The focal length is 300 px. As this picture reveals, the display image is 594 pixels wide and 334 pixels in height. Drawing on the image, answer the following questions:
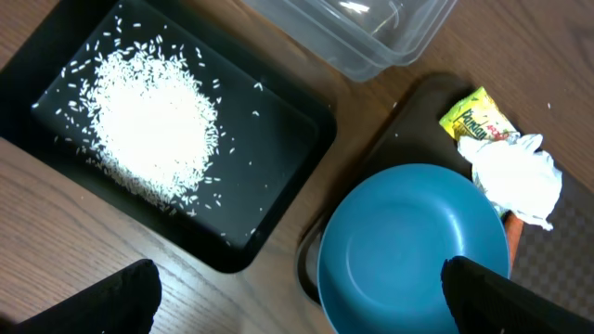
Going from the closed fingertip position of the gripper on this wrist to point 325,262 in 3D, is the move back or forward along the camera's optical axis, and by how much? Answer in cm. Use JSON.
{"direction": "forward", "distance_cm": 21.5}

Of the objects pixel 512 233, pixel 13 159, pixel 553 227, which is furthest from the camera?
pixel 553 227

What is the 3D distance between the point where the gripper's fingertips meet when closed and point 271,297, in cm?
25.2

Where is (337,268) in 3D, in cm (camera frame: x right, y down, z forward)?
(4.1, 10.8, 32.2)

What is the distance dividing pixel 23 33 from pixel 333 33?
0.984ft

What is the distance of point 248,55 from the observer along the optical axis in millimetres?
317

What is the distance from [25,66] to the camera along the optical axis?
0.899 feet

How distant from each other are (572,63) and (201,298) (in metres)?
0.536

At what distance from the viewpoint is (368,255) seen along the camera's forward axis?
0.331 meters

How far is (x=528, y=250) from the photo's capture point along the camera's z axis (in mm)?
363

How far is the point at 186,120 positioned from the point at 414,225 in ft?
0.900

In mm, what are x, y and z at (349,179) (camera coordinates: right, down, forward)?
(56, 13, 337)

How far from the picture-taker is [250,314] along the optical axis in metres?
0.319

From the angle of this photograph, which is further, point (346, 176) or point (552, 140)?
point (552, 140)

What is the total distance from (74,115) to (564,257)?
0.581m

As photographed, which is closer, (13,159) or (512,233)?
(13,159)

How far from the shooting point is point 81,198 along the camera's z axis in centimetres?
29.7

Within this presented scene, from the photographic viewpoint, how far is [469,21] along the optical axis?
0.367 meters

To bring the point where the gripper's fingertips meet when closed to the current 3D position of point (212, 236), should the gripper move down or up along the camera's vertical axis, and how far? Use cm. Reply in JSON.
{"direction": "down", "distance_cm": 3.7}

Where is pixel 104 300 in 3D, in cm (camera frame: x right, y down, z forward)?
(-4.7, 3.2, 7.2)

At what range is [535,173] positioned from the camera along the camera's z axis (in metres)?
0.328

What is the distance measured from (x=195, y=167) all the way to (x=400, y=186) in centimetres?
21.8

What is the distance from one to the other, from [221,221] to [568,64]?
0.475 m

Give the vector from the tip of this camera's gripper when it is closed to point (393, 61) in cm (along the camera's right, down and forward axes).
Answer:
(8.2, -12.5, 16.4)

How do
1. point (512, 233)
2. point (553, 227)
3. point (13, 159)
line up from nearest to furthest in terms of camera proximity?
point (13, 159)
point (512, 233)
point (553, 227)

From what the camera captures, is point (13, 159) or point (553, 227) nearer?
point (13, 159)

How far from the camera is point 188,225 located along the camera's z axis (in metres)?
0.309
